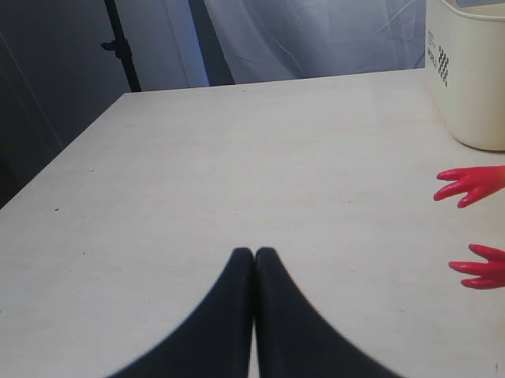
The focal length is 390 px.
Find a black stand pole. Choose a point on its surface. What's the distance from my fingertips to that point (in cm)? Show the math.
Where the fingertips would meet: at (257, 274), depth ≈ 12.0 cm
Black stand pole: at (120, 45), depth ≈ 78.4 cm
Ahead = object depth - fingertip depth = 78.4 - 12.0 = 66.4 cm
Right of the fingertips ≈ -26.5 cm
Down from the fingertips ≈ -28.4 cm
Total distance = √(ahead² + right² + down²) = √(66.4² + (-26.5)² + (-28.4)²) = 76.9 cm
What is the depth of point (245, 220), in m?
0.393
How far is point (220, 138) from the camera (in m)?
0.544
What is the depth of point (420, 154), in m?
0.437
